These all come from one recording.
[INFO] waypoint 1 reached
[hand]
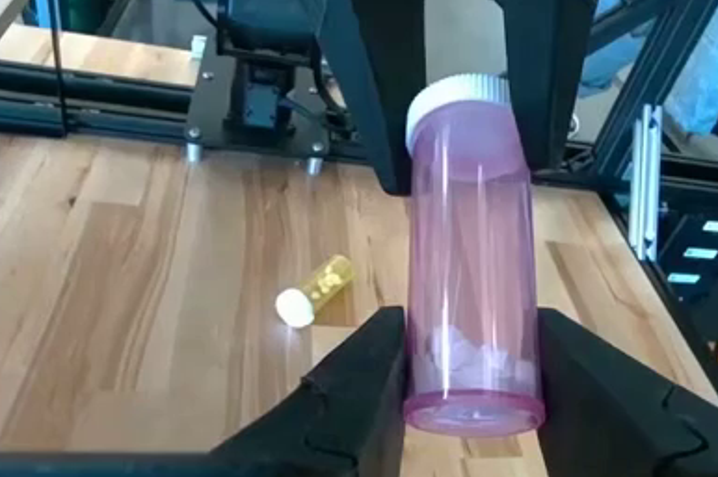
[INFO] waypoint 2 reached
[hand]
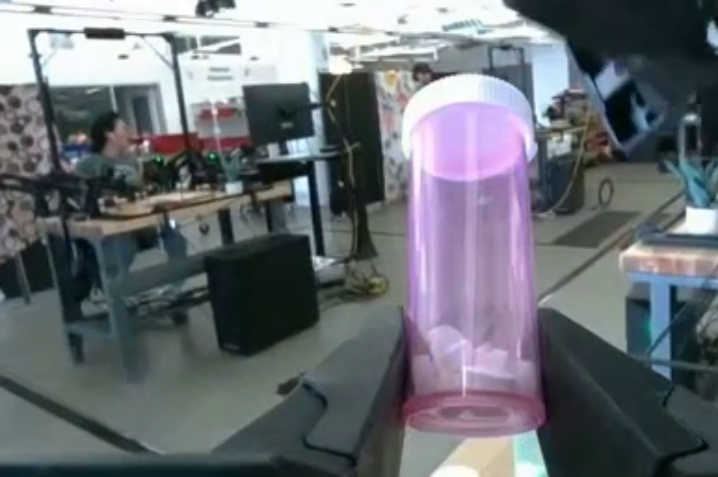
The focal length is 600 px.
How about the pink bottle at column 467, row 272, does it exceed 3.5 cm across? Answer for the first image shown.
no
